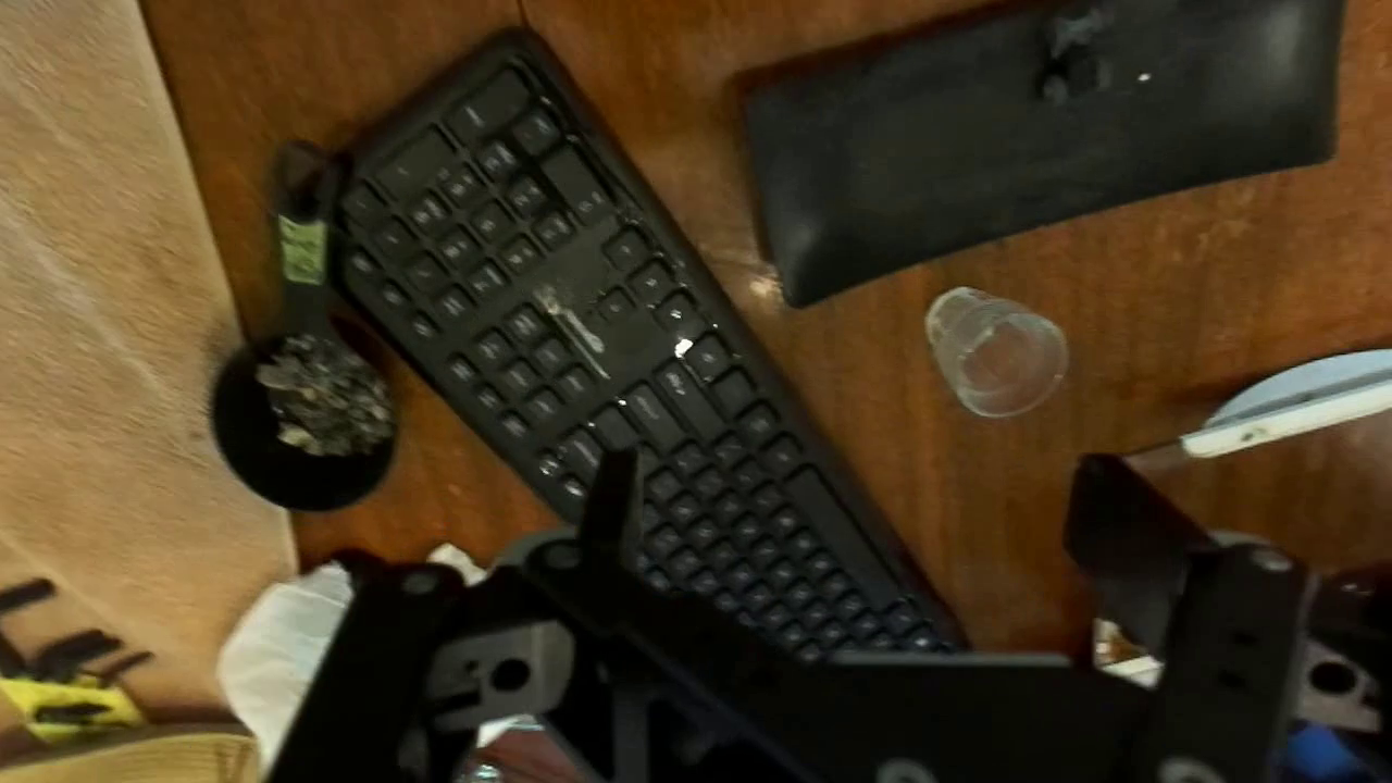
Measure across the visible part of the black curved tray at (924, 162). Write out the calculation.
Physical size ~ 26.3 cm
Edges: (753, 200), (1340, 36)
Apparent size = sqrt((1340 - 753)**2 + (200 - 36)**2) = 609 px
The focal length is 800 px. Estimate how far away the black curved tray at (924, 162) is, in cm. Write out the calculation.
Depth = focal length * physical size / apparent size = 800 * 26.3 / 609 = 34.5 cm
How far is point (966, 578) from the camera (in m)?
0.486
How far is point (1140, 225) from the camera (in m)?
0.396
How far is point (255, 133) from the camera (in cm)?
34.4
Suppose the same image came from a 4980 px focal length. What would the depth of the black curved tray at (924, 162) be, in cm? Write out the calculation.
Depth = focal length * physical size / apparent size = 4980 * 26.3 / 609 = 215.1 cm
